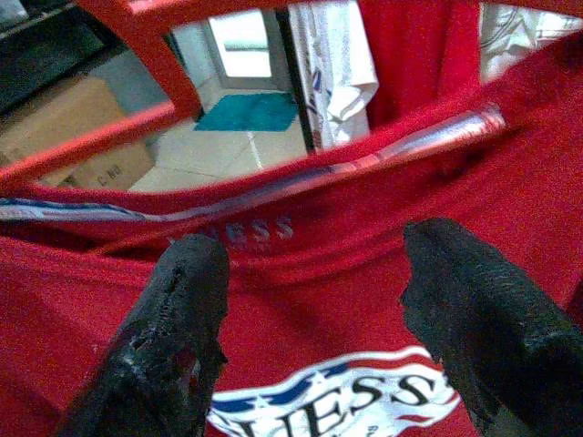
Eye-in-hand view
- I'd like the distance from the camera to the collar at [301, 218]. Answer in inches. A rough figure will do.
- Roughly 5 inches.
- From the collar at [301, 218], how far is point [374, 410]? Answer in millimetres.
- About 159 millimetres apart.
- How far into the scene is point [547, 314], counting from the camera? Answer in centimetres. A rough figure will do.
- Around 6 centimetres.
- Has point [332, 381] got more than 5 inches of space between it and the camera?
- yes
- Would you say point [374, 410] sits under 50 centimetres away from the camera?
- yes
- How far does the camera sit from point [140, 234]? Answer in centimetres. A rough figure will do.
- 13 centimetres.
